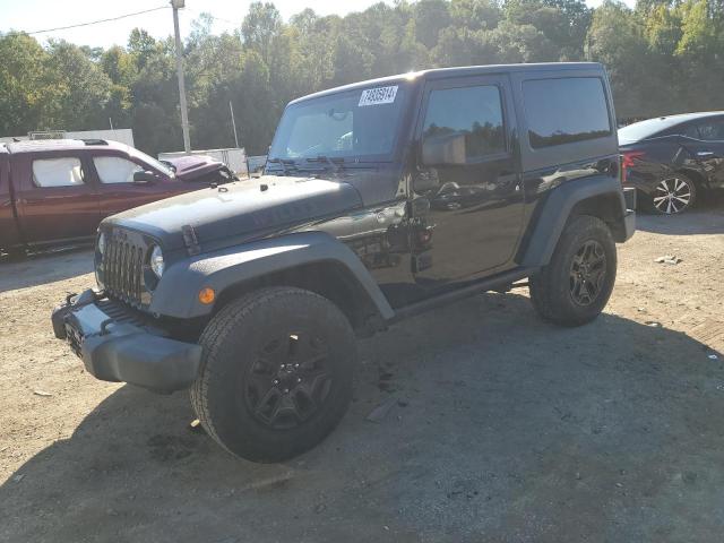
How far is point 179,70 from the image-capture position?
2166 cm

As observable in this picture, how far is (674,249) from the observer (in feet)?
23.6

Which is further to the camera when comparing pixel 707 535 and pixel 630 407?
pixel 630 407

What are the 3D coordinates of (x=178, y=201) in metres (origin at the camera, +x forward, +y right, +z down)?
(3.60, -1.09, -0.41)

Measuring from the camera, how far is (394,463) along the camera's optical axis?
308 centimetres

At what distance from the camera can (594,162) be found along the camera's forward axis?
4684 millimetres

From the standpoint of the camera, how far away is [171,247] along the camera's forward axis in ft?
9.59

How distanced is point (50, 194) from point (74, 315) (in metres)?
5.73

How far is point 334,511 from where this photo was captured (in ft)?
8.93

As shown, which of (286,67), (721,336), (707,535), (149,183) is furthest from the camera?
(286,67)

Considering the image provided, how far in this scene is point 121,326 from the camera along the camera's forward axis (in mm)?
3014

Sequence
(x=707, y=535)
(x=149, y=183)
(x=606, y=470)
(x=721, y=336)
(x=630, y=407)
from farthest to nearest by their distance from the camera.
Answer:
(x=149, y=183) > (x=721, y=336) > (x=630, y=407) > (x=606, y=470) > (x=707, y=535)

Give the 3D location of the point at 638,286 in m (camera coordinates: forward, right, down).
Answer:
(5.88, 2.68, 0.15)

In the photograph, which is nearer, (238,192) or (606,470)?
(606,470)

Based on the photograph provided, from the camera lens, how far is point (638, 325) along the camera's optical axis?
4832mm

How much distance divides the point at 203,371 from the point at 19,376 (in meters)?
2.43

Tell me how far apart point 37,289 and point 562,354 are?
579cm

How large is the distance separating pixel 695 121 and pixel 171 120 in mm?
47849

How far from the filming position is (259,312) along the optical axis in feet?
9.35

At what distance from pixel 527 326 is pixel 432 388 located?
54.4 inches

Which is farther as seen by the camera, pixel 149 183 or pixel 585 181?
pixel 149 183

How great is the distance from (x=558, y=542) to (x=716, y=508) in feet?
2.49

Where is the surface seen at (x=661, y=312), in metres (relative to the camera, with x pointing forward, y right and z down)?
(5.12, 2.53, 0.35)
